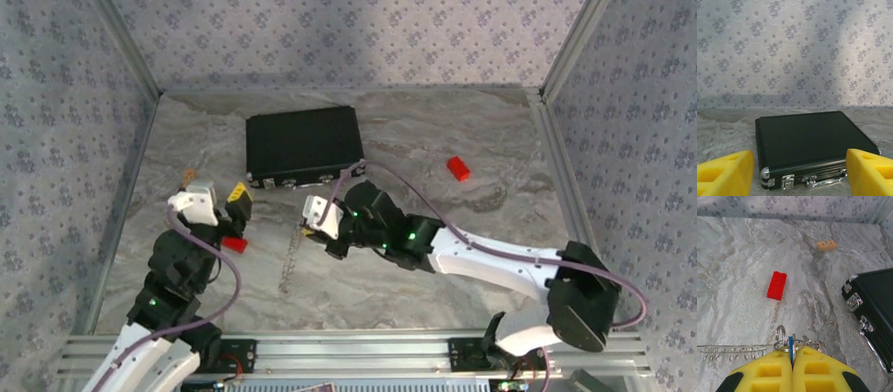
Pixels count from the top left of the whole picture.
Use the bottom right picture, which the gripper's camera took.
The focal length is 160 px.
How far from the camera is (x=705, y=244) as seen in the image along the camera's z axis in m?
0.395

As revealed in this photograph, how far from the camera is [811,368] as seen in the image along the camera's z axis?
72 millimetres

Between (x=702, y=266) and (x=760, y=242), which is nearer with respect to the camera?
(x=702, y=266)

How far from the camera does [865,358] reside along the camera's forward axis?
1.018ft

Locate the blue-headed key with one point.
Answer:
(791, 344)

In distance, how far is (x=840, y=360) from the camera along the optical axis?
298mm

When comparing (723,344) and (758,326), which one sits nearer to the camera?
(723,344)

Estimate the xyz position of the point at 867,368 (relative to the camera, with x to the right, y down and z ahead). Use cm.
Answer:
(13.5, 13.9, 30.0)

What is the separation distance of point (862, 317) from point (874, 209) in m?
0.556

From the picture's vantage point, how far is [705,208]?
0.488 m

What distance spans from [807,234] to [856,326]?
0.326m

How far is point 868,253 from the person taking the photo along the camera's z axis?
52.7 centimetres

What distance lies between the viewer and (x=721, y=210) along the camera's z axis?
0.506m

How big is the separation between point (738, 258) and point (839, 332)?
0.958 feet

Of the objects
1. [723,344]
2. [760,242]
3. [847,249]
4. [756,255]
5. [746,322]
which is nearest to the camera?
[723,344]

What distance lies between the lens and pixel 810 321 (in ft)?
1.093

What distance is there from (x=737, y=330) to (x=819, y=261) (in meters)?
0.284

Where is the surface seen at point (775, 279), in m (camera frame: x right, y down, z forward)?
(-0.044, -0.031, 0.349)
